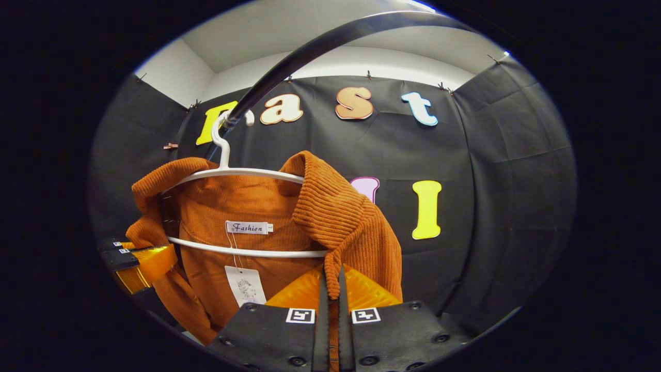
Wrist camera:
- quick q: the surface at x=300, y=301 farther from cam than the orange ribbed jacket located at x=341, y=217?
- nope
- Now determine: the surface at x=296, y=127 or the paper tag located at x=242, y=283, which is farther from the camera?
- the surface at x=296, y=127
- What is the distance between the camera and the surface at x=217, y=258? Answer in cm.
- 15.4 centimeters
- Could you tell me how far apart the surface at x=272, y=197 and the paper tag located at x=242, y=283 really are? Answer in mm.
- 134 millimeters
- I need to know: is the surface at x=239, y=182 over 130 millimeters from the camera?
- yep
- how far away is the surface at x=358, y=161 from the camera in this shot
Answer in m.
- 0.708 meters
